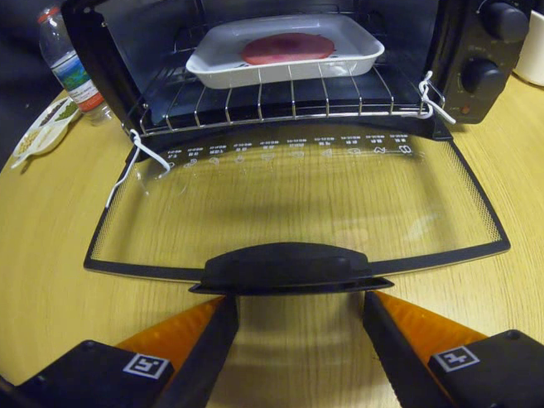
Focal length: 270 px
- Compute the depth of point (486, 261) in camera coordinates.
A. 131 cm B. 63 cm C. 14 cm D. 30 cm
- C
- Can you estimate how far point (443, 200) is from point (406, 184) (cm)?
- 3 cm
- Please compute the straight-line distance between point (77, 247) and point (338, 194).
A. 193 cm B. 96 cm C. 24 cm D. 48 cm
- C
